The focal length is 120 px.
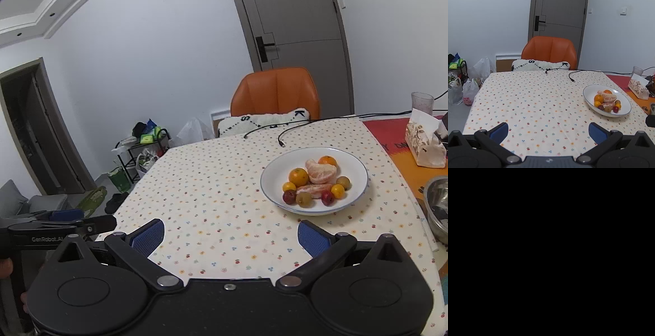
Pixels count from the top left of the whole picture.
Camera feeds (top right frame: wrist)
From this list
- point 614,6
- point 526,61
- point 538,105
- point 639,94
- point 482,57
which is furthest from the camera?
point 482,57

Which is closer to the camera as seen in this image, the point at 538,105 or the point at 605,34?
the point at 538,105

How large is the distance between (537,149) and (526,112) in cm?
14.3

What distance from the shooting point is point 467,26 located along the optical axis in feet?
4.401

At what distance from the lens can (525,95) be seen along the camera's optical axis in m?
0.461

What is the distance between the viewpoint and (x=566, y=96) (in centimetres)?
48.7

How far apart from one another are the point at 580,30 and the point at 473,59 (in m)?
1.769

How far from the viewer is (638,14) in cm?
81.6

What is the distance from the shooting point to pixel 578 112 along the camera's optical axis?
402 mm

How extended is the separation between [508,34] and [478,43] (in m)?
0.479

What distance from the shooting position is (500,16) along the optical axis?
144.7 cm

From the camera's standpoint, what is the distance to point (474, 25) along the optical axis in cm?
137.8

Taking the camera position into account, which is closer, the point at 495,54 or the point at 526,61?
the point at 526,61

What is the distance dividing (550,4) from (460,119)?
2023 millimetres

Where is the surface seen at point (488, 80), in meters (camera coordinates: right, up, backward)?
(-0.307, 0.022, -0.539)

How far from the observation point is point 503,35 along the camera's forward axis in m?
1.600

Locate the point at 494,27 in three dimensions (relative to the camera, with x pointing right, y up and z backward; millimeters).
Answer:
(-811, 841, -1505)
